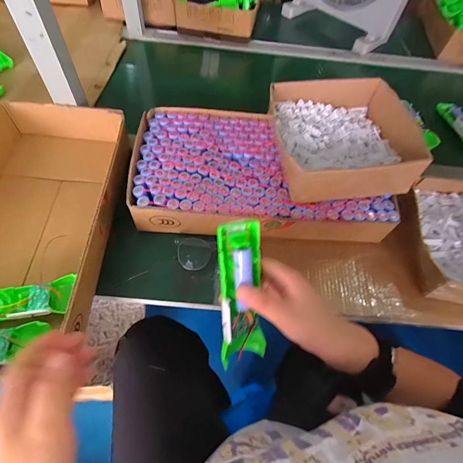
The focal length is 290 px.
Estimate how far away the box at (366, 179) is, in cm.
46.6
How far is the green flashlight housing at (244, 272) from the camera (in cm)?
30.4
